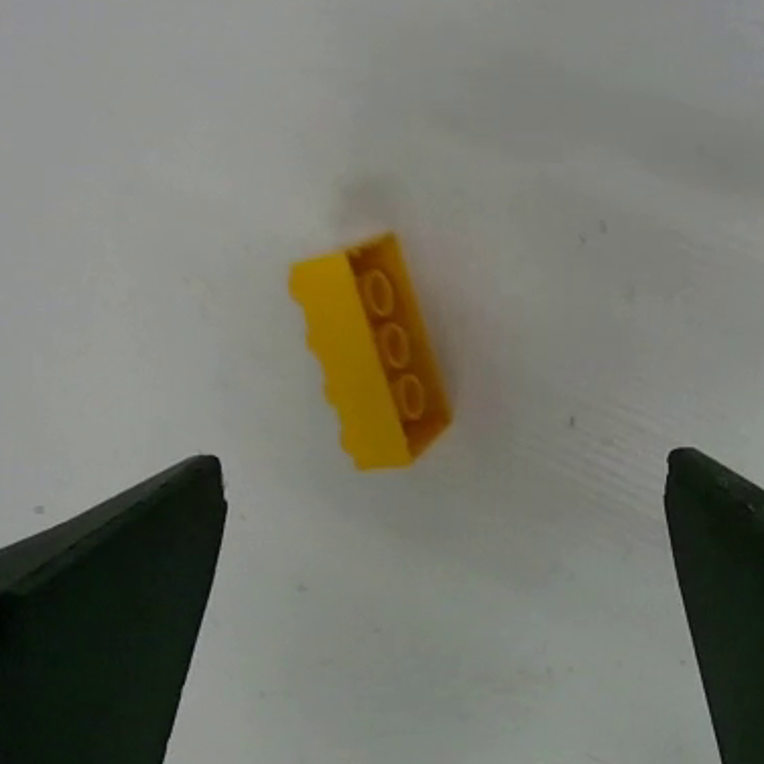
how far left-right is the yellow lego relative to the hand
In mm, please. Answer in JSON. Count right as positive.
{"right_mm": -19}
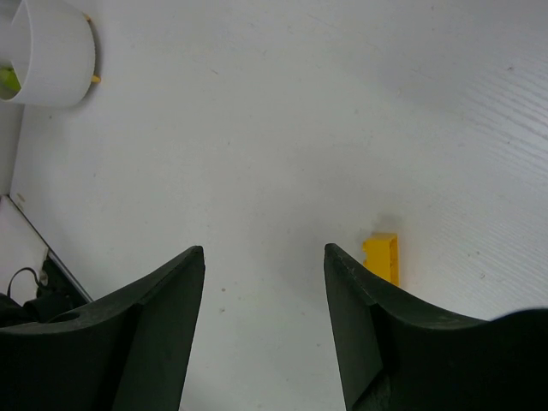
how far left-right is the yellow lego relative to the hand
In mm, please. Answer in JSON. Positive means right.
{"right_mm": 90}
